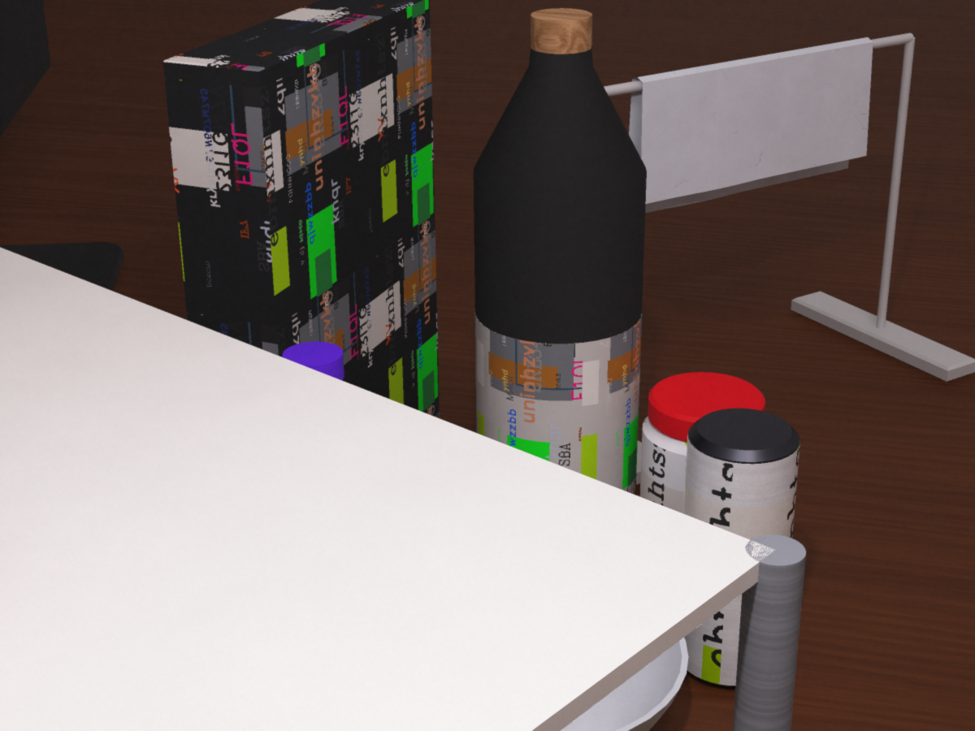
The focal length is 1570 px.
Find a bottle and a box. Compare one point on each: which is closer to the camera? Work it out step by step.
Bottle: at (561, 264), depth ~ 77.1 cm
Box: at (314, 188), depth ~ 85.2 cm
Compare the depths: 77.1 < 85.2
Closer: bottle
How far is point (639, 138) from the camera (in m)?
0.991
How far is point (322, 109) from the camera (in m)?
0.846
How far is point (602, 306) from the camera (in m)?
0.786
